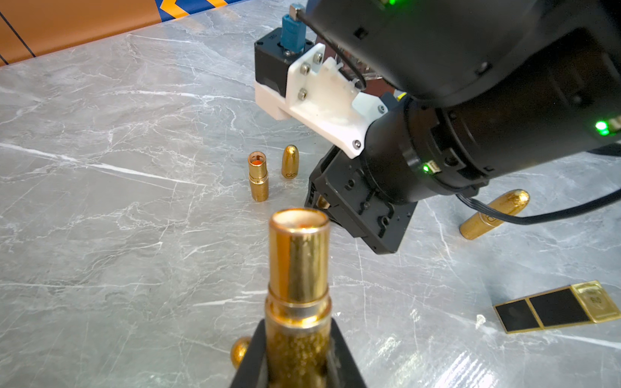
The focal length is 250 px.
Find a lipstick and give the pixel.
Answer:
[299, 263]

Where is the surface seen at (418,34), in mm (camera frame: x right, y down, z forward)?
(32, -45, 76)

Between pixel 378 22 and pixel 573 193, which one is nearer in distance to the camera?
pixel 378 22

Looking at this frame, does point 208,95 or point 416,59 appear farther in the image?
point 208,95

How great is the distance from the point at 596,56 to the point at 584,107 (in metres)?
0.014

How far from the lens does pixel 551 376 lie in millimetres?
222

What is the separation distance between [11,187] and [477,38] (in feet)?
1.303

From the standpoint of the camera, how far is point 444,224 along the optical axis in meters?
0.281

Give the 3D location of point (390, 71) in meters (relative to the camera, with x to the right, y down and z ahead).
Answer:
(0.028, -0.041, 0.090)

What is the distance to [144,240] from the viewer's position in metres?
0.235

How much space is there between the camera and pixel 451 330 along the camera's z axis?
0.756 feet

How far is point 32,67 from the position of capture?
334 mm

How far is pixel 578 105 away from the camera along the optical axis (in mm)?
85

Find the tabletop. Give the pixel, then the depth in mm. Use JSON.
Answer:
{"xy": [82, 240], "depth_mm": 229}

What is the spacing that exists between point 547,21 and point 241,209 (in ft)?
0.799

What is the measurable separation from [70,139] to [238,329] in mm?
285

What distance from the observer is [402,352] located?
0.713 ft

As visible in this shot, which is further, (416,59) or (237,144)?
(237,144)

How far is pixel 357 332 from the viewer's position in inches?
8.67
